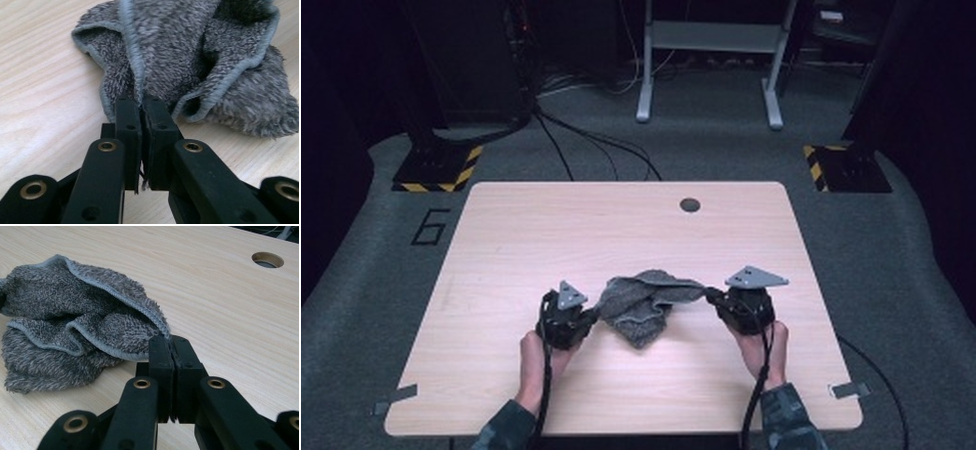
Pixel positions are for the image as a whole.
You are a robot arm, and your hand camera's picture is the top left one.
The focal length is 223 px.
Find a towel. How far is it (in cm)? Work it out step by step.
Position in the image: (208, 55)
Edges: (93, 58), (283, 58)
Size in the image = 283 - 93 = 190 px
Actual size ≈ 12.4 cm
Distance = focal length * actual size / size in the image = 223 * 12.4 / 190 = 14.6 cm
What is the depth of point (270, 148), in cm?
14.4
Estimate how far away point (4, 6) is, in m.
0.20
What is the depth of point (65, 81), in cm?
16.4
